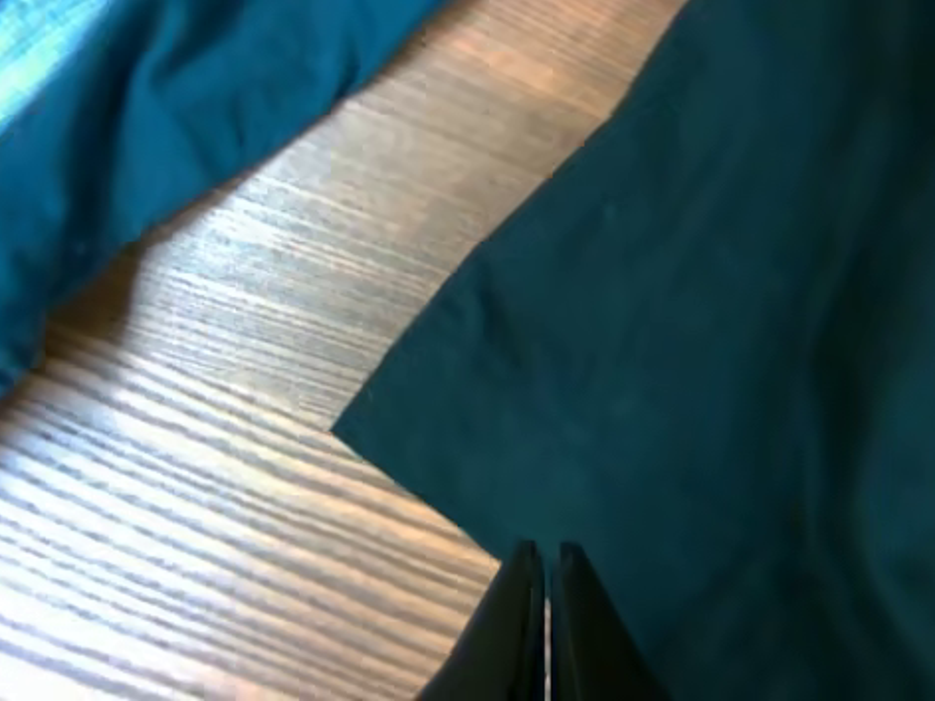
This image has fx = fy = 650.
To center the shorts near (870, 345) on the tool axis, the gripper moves 0.11 meters right and 0.03 meters down.
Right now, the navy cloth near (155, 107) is 0.16 meters from the gripper tips.
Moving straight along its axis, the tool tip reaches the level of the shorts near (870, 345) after 0.13 meters.
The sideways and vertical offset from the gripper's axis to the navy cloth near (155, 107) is 0.11 meters left and 0.05 meters up.
